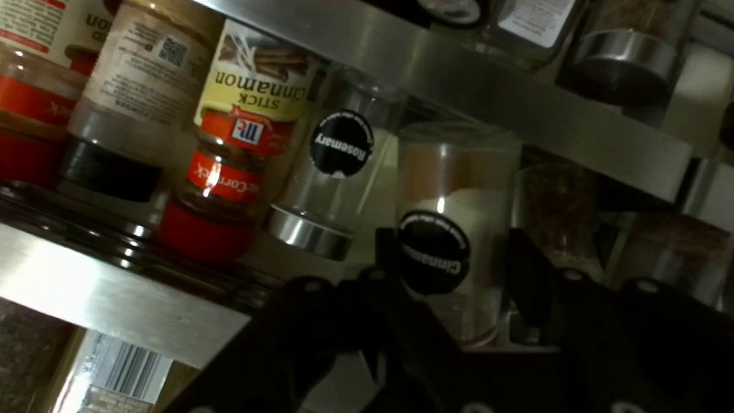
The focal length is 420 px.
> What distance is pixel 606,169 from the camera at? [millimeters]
Roughly 166 millimeters from the viewpoint.
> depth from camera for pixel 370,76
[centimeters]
I'd say 16 centimeters.
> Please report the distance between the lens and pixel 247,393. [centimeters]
8 centimeters.
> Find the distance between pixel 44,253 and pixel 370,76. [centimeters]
13 centimeters
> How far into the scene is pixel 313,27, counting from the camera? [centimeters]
Roughly 16 centimeters from the viewpoint.
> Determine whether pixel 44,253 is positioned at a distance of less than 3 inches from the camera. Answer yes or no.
No
